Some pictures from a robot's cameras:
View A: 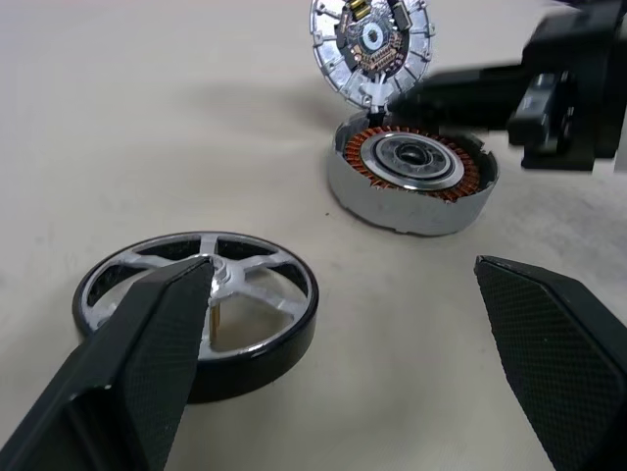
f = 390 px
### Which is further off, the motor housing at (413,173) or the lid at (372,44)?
It would be the lid.

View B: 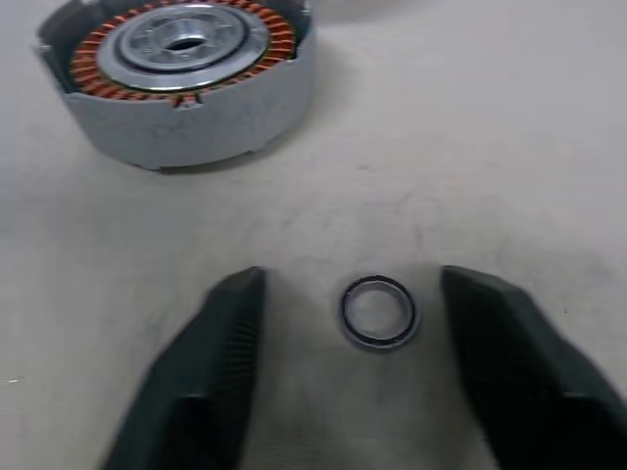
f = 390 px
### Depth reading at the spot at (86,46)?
I'd estimate 13.3 centimetres.

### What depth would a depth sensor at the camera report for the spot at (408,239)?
Roughly 10.9 centimetres from the viewpoint.

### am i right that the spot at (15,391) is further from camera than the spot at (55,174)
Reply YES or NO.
NO

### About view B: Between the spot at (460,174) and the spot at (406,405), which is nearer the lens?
That's the spot at (406,405).

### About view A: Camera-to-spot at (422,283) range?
Approximately 18.2 centimetres.

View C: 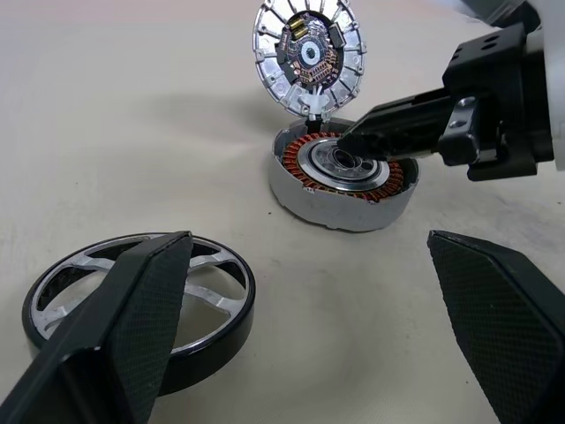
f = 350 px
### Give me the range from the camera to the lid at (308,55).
Estimated at 24.0 centimetres.

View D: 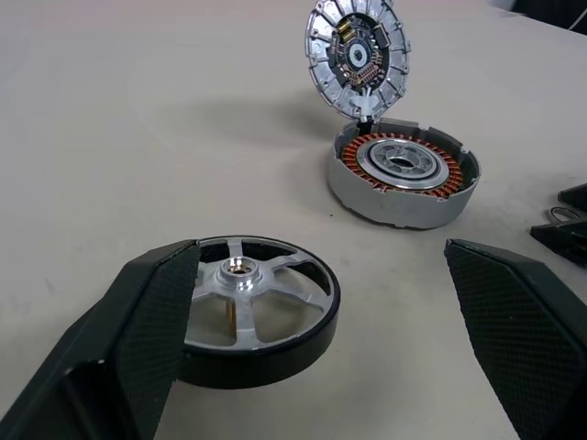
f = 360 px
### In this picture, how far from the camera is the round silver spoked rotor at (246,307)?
Roughly 13.7 centimetres from the viewpoint.

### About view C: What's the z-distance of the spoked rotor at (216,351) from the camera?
It's about 12.0 centimetres away.

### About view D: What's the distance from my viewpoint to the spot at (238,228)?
Close to 20.2 centimetres.

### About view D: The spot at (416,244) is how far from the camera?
About 20.6 centimetres from the camera.

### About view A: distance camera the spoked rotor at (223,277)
About 14.3 centimetres.

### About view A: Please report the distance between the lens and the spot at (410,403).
I'd say 13.7 centimetres.

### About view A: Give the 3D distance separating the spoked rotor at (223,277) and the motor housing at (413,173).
11.5 centimetres

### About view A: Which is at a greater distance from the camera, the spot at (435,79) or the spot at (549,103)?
Farther: the spot at (435,79)

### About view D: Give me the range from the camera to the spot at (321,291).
It's about 17.1 centimetres away.

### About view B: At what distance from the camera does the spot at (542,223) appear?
Around 11.2 centimetres.

